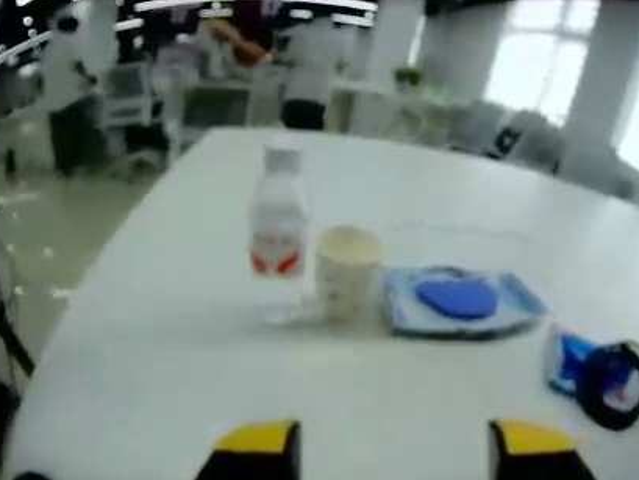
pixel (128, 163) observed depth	270 cm
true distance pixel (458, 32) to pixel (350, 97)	320 cm
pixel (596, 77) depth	203 cm
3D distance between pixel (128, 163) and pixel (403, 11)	474 cm
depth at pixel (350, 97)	307 cm
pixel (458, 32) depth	448 cm
